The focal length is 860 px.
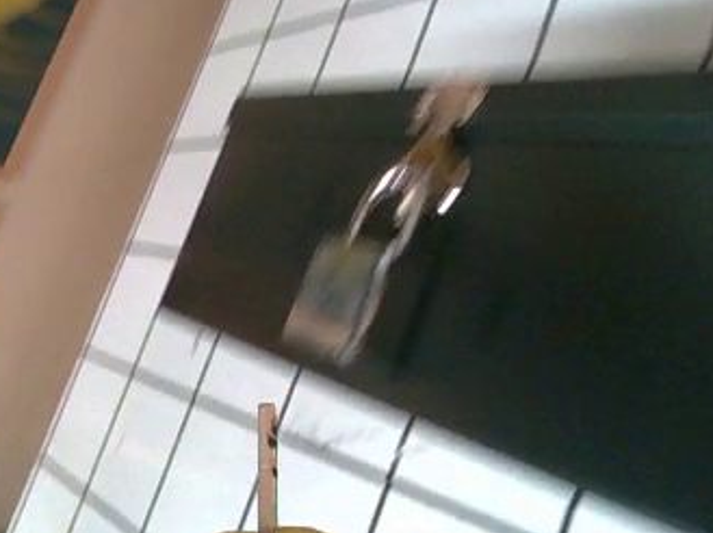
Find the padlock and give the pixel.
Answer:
[334,300]

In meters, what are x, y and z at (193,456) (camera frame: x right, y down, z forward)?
(-0.107, 0.124, 0.552)

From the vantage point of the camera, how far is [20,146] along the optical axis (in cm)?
75.9

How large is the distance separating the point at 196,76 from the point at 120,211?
0.146m

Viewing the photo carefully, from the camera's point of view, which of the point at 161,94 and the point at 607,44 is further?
the point at 161,94

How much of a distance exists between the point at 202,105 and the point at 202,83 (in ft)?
0.099

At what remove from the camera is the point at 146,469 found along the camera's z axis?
23.23 inches

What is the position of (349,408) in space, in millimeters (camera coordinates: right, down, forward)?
(-4, 77, 467)

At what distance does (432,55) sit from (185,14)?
15.92 inches

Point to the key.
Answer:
(265,477)

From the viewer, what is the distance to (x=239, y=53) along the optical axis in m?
0.739

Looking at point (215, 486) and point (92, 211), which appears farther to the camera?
point (92, 211)

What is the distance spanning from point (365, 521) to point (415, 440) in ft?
0.156

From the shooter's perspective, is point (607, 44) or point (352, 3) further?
point (352, 3)

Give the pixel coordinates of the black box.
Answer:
(681, 321)

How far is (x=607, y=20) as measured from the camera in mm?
444

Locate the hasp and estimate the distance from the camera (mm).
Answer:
[430, 159], 214 mm

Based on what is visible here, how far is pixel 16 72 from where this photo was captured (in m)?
0.753

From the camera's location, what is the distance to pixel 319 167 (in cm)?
24.9

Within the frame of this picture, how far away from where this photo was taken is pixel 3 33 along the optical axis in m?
0.744

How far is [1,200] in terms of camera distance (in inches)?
29.58
